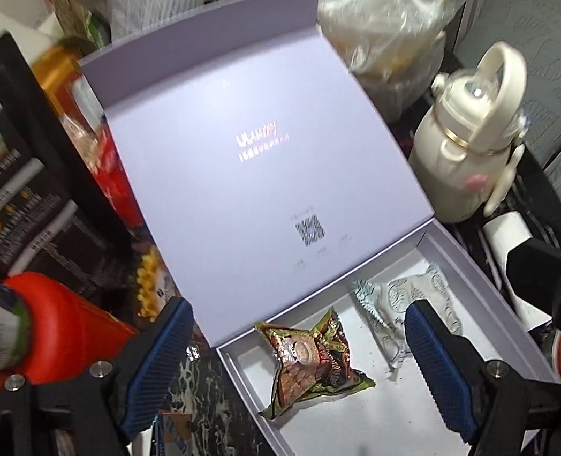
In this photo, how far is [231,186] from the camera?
0.840 feet

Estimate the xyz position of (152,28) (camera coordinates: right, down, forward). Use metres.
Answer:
(-0.107, -0.160, 0.217)

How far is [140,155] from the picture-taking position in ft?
0.817

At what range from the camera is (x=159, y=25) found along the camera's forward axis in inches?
8.58

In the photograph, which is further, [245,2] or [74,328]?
[245,2]

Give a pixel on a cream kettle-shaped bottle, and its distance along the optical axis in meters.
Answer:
(474, 151), 0.234 meters

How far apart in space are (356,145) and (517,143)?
0.155 m

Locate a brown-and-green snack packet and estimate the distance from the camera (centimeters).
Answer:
(313, 360), 23.1 centimeters

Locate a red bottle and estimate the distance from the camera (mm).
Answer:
[67,333], 168 mm

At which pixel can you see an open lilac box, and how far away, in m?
(479,296), 0.260 m

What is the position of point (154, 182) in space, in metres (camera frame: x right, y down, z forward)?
(-0.101, -0.035, 0.248)

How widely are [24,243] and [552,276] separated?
0.305m

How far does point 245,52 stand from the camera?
10.75 inches

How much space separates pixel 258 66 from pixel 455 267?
10.30 inches

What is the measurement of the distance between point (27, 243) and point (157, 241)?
0.367 feet

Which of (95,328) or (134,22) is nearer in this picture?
(95,328)

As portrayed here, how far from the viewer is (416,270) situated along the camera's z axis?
1.023 feet

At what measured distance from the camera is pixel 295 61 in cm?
27.8

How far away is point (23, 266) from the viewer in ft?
0.669

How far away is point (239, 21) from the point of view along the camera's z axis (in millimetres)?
248

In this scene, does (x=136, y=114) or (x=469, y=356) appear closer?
(x=469, y=356)
